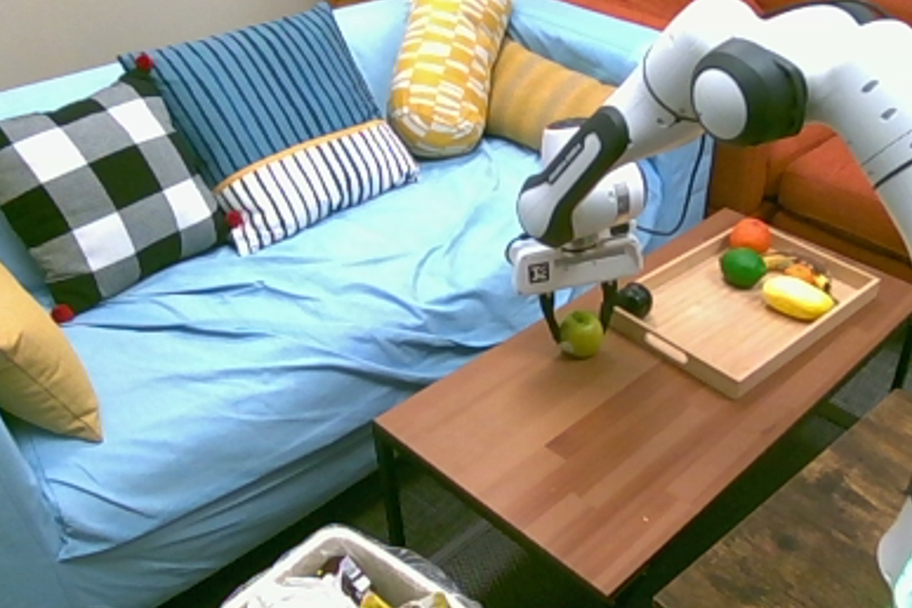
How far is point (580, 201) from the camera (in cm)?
116.0
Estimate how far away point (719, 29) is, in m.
0.96
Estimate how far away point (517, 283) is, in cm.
138.5
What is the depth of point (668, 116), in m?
1.05
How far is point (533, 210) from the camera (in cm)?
120.6
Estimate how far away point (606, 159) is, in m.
1.09
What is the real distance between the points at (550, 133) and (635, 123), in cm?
24.4
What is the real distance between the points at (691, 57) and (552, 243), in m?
0.33
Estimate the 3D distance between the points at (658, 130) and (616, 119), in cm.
5.0
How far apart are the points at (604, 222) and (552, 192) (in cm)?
9.7
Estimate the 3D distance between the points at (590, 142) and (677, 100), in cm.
12.4
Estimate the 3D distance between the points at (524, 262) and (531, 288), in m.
0.04
